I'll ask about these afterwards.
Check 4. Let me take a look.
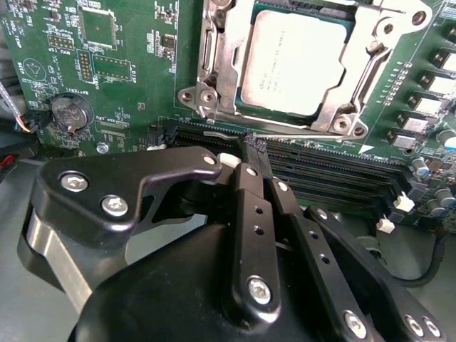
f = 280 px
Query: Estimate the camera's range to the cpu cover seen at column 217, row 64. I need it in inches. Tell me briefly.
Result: Looks like 5.2 inches.
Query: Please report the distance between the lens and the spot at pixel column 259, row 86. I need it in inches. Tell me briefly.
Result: 5.3 inches or so.
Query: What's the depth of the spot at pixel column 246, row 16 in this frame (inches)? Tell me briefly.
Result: Somewhere near 4.6 inches.
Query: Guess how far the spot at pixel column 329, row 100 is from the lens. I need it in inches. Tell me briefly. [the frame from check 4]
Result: The spot at pixel column 329, row 100 sits about 5.3 inches away.
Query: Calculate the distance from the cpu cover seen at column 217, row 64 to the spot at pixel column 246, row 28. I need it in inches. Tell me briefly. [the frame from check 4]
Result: 0.8 inches
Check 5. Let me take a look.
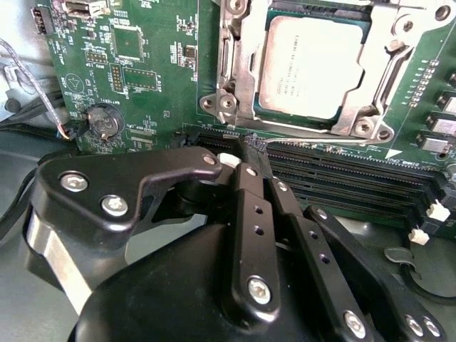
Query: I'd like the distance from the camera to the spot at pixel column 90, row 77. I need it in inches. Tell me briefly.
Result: It's roughly 6.5 inches from the lens.
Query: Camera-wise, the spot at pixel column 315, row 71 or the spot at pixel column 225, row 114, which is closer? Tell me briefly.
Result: It looks like the spot at pixel column 315, row 71 is nearer.
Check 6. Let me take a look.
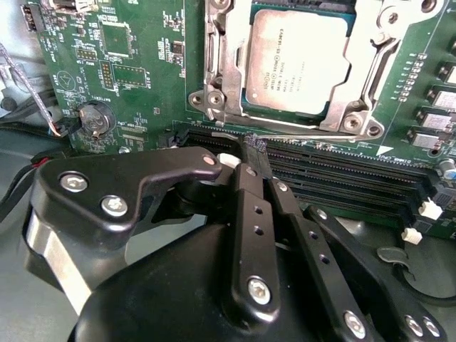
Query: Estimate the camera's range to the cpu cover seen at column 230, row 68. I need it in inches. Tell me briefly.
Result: I'd estimate 5.3 inches.
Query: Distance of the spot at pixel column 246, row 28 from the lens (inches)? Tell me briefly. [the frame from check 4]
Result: It's about 4.7 inches away.
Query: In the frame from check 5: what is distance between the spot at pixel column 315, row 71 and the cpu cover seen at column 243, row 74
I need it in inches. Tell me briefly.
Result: I'd say 1.3 inches.
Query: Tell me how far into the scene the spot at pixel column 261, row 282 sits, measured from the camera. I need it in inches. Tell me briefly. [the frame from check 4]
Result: It's roughly 2.6 inches from the lens.
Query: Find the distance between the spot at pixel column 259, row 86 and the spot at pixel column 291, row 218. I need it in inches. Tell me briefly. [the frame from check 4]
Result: That's roughly 2.6 inches.
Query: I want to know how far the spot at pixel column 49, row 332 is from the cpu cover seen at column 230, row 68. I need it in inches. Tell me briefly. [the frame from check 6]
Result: About 5.7 inches apart.
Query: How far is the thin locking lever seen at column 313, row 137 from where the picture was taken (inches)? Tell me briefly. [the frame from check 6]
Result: Depth: 5.9 inches.
